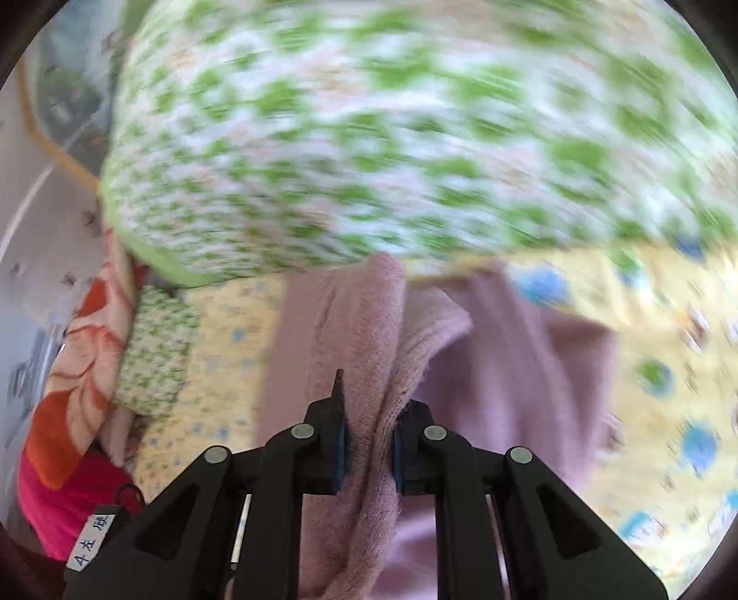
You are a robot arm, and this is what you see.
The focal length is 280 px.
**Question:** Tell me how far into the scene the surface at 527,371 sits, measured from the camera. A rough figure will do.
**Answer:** The surface at 527,371 sits about 6 in away.

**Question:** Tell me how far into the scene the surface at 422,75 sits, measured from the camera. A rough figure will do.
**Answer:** The surface at 422,75 sits about 4 in away.

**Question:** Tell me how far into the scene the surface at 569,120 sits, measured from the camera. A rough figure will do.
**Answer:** The surface at 569,120 sits about 4 in away.

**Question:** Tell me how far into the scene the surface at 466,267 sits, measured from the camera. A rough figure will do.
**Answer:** The surface at 466,267 sits about 8 in away.

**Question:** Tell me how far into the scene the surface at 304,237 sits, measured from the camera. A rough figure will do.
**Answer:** The surface at 304,237 sits about 11 in away.

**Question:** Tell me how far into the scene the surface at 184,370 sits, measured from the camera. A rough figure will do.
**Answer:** The surface at 184,370 sits about 23 in away.

